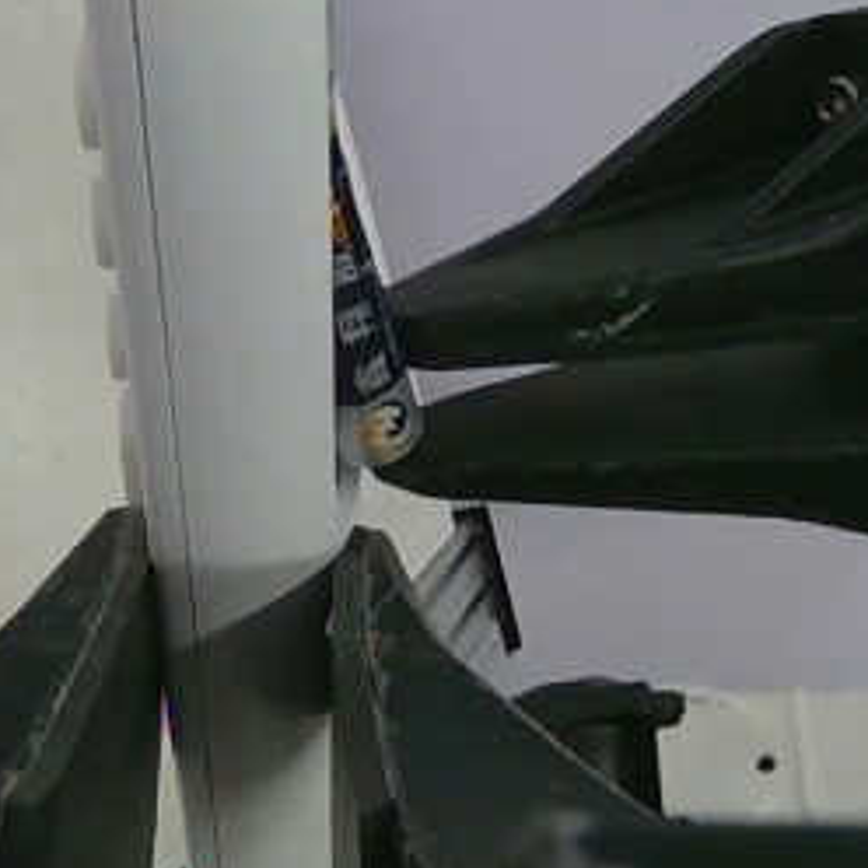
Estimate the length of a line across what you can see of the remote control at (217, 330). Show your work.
Actual size ≈ 1.8 cm
Opposite edges: (120, 334), (334, 327)
Apparent size = √((334 - 120)² + (334 - 327)²) = 214 px
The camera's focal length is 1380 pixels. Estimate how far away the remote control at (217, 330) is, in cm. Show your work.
Depth = focal length · actual size / apparent size = 1380 · 1.8 / 214 = 11.6 cm
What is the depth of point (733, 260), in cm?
13.3
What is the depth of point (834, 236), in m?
0.130
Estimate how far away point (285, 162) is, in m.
0.105
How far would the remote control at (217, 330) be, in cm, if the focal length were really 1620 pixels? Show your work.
Depth = focal length · actual size / apparent size = 1620 · 1.8 / 214 = 13.6 cm
